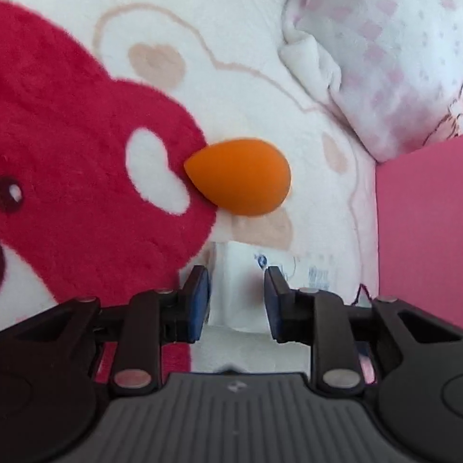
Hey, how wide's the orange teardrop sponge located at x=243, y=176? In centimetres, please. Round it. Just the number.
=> 5
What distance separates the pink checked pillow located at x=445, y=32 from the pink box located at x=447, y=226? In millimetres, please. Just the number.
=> 171
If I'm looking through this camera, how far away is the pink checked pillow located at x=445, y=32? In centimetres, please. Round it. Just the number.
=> 26
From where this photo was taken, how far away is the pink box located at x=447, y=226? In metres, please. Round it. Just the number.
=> 0.25
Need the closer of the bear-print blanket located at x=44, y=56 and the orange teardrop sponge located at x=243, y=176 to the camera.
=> bear-print blanket
